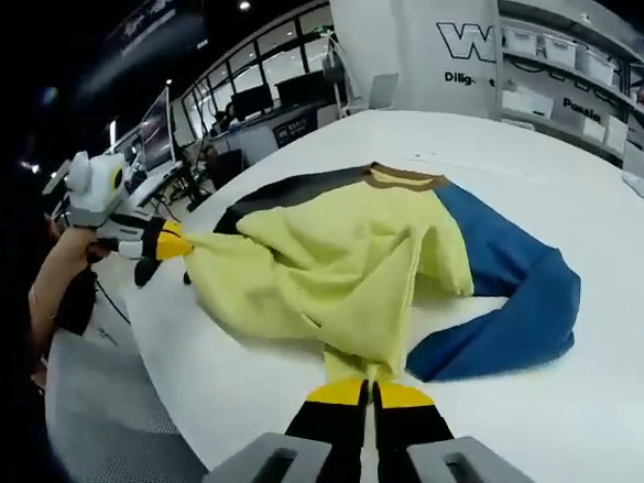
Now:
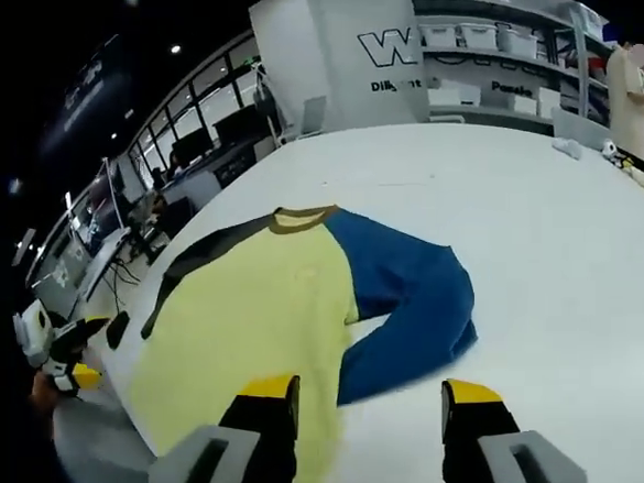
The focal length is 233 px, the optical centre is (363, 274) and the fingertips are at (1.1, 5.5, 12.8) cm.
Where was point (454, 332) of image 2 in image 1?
[563, 331]
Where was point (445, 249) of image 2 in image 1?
[553, 250]
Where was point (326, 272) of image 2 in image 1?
[436, 237]
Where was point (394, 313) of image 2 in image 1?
[510, 298]
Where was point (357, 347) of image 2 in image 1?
[472, 324]
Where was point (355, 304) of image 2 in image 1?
[470, 277]
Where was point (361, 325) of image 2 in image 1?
[473, 301]
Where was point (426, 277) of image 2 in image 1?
[538, 271]
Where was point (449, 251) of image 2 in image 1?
[558, 253]
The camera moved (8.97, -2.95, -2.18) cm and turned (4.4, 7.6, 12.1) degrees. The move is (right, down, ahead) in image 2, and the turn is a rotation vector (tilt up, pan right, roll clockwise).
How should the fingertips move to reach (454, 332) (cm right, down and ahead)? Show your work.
In image 1: (563, 331)
Lens distortion: too large to triangulate
Estimated depth ~ 18.0 cm
Right of the camera ~ 7.5 cm
Down from the camera ~ 4.9 cm
From the fingertips = (right, down, depth) - fingertips = (7.5, 4.9, 18.0) - (1.1, 5.5, 12.8) = (6.4, -0.6, 5.2) cm
If I closed now, would that point be between the fingertips? no
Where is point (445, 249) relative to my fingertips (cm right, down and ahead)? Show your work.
In image 1: (553, 250)
Lens distortion: too large to triangulate
Estimated depth ~ 25.4 cm
Right of the camera ~ 9.3 cm
Down from the camera ~ -2.9 cm
From the fingertips = (right, down, depth) - fingertips = (9.3, -2.9, 25.4) - (1.1, 5.5, 12.8) = (8.2, -8.4, 12.6) cm
If I closed now, would that point be between the fingertips? no
